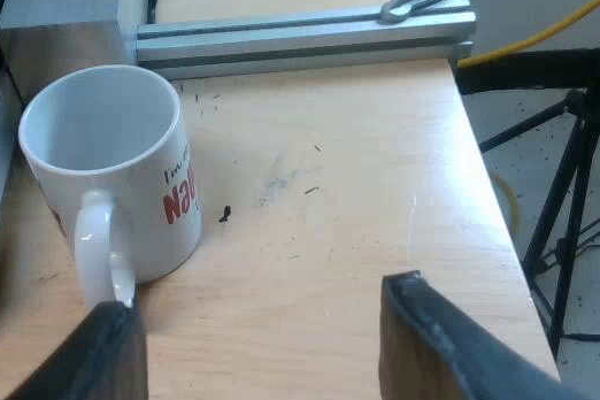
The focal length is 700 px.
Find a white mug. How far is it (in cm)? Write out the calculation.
Location: (102, 133)
Opposite edges: (78, 71), (163, 274)
Size in the image = sqrt((163 - 78)^2 + (274 - 71)^2) = 220 px
Actual size: about 12.1 cm
Distance from the camera = focal length * actual size / size in the image = 700 * 12.1 / 220 = 38.5 cm
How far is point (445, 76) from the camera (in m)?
0.502
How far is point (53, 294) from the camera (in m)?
0.400
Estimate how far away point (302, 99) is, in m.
0.497
